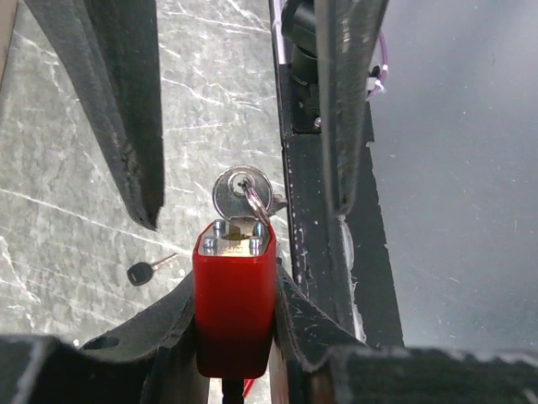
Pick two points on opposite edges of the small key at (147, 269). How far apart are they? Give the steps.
Physical size ≈ 6.1 cm
Edges: (130, 278), (176, 255)
Apparent size = √((176 − 130)² + (278 − 255)²) = 51 px
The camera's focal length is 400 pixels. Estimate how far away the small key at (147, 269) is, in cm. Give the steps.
Depth = focal length × physical size / apparent size = 400 × 6.1 / 51 = 47.8 cm
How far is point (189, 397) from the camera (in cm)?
9.5
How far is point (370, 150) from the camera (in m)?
0.547
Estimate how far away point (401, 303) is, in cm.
48.2
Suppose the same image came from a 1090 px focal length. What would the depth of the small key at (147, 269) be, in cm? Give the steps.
Depth = focal length × physical size / apparent size = 1090 × 6.1 / 51 = 130.4 cm
